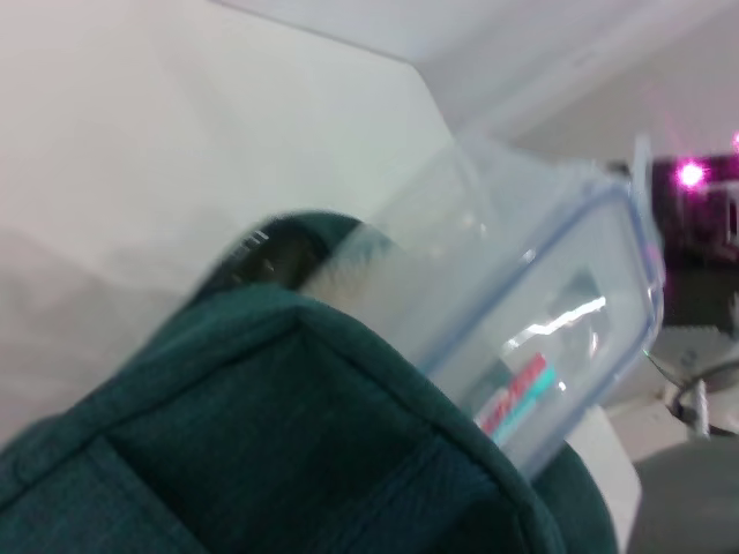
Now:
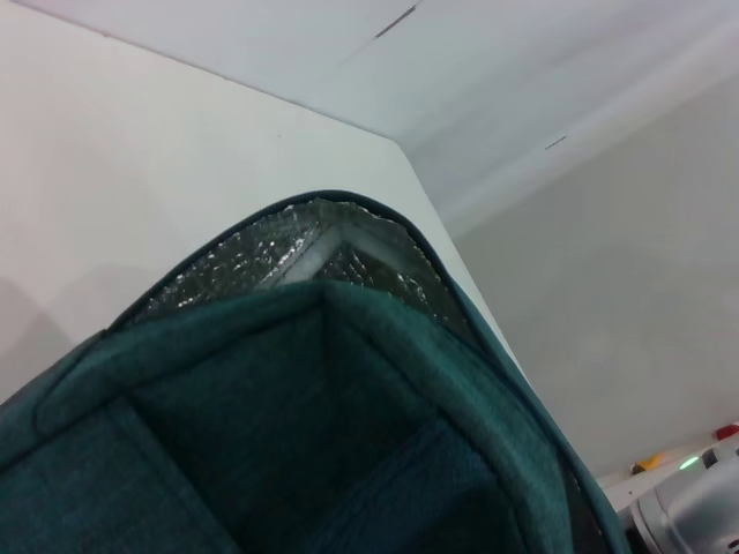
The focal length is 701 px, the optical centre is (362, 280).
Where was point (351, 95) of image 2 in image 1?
[365, 19]
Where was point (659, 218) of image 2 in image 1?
[696, 137]
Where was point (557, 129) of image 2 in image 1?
[588, 45]
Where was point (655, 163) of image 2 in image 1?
[693, 77]
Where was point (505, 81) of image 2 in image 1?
out of view
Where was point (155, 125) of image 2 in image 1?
[153, 66]
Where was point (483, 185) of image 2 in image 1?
[509, 106]
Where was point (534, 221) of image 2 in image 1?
[563, 141]
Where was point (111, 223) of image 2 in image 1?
[109, 177]
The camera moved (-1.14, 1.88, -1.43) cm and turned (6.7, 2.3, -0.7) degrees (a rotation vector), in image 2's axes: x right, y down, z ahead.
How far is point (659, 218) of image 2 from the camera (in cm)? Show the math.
Same point in image 1: (696, 137)
Lens distortion: small
Without the rotation = (696, 137) rotated by (-6.7, -2.3, 0.7) degrees = (658, 226)
Parallax in y = 226 - 218 = 8 px, too small to triangulate
Estimated depth ~ 158.1 cm
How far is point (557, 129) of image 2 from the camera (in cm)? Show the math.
Same point in image 1: (588, 45)
Lens distortion: small
Without the rotation = (588, 45) rotated by (-6.7, -2.3, 0.7) degrees = (553, 138)
Parallax in y = 138 - 129 = 9 px, too small to triangulate
Estimated depth ~ 123.0 cm
